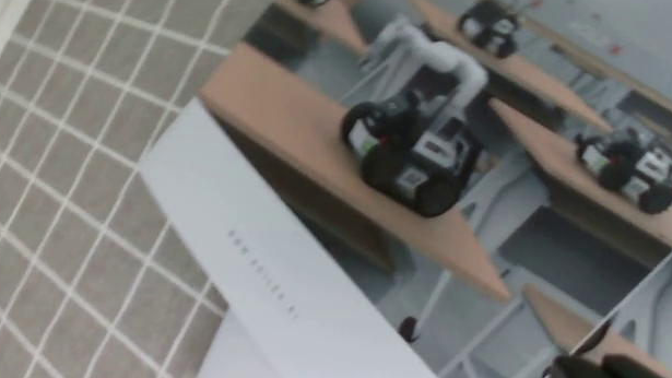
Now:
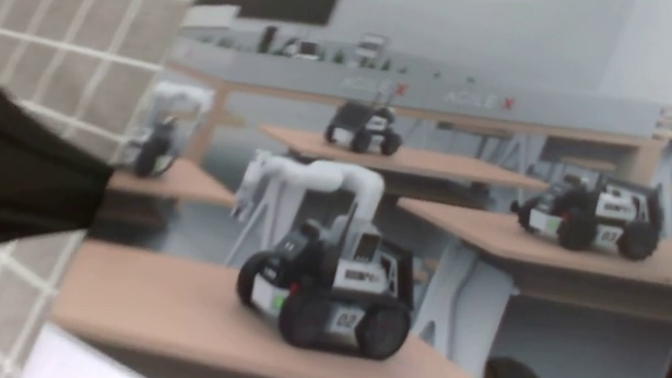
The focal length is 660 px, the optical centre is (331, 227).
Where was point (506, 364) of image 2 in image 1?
on the gripper
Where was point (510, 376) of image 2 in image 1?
on the gripper
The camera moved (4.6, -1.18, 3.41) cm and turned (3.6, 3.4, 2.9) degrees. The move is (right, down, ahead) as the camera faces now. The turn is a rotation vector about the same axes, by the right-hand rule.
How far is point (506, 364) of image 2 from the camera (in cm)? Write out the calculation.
In image 1: it moves with the camera, so can't triangulate
Depth by eye: about 11.2 cm
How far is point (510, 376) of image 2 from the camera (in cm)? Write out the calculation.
In image 1: it moves with the camera, so can't triangulate
Depth by eye: about 10.6 cm
